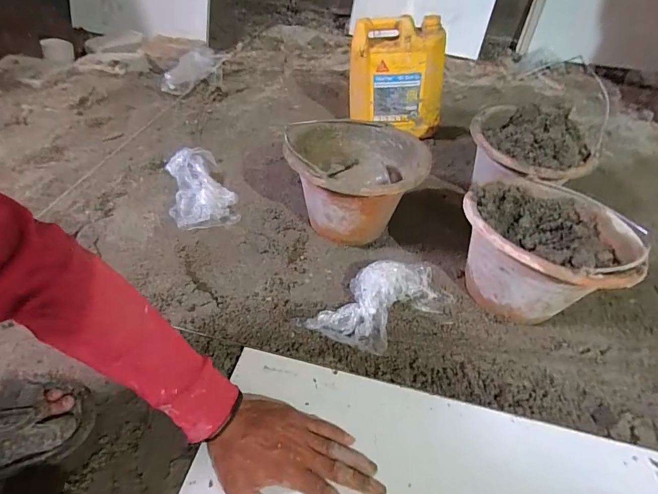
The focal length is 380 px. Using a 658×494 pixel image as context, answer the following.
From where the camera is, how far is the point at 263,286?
64.8cm

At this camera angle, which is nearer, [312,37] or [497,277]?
[497,277]

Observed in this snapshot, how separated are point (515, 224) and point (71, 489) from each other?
27.45 inches

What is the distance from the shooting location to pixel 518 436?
0.467 meters

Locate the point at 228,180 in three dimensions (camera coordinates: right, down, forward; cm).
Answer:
(-22.8, -15.1, 86.3)

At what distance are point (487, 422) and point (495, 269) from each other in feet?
0.710

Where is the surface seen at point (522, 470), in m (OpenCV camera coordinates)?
(0.226, 0.260, 0.442)

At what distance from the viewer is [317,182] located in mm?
594

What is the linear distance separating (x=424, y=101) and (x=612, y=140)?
2.151 feet

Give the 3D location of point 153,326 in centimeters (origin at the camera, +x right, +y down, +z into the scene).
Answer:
(-16.8, 7.6, 36.3)

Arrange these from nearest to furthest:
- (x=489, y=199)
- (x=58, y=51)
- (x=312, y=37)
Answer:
(x=489, y=199)
(x=58, y=51)
(x=312, y=37)

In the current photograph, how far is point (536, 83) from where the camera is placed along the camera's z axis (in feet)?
4.560

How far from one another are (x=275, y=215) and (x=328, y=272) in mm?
195

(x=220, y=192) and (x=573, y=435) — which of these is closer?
(x=573, y=435)

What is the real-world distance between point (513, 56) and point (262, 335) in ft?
6.070

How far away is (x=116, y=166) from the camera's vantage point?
0.843 metres

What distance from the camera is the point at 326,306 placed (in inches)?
24.20

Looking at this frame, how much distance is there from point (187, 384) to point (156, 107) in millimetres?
920

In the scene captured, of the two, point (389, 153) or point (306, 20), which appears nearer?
point (389, 153)

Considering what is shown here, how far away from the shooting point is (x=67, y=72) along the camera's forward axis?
3.825ft

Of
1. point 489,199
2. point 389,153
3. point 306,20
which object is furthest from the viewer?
point 306,20

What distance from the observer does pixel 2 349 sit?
0.519m

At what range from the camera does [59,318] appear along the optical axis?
0.299 metres
